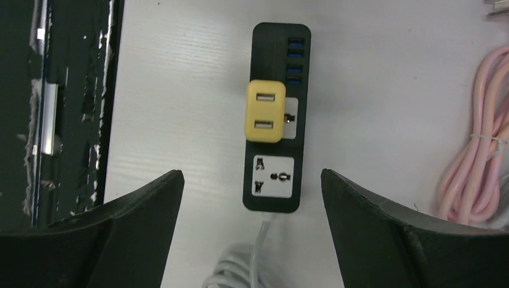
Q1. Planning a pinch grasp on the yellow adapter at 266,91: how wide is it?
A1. 2.5 centimeters

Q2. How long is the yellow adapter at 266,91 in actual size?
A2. 4.0 centimeters

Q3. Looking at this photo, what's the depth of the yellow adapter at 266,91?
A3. 16.9 centimeters

